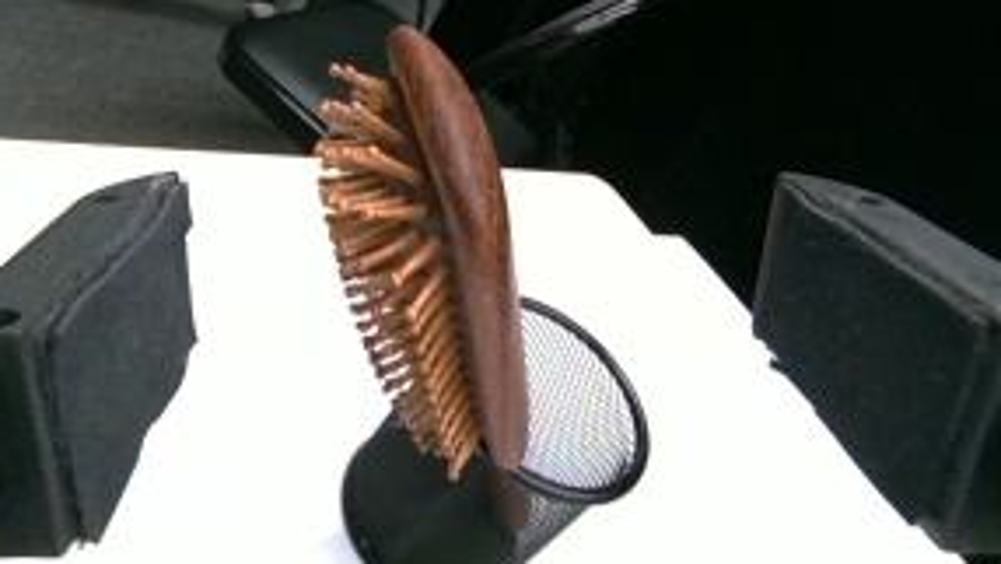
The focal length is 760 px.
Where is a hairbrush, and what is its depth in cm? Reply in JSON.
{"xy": [407, 180], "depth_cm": 16.8}
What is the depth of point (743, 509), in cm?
43.5
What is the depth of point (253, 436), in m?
0.324
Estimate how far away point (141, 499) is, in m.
0.283
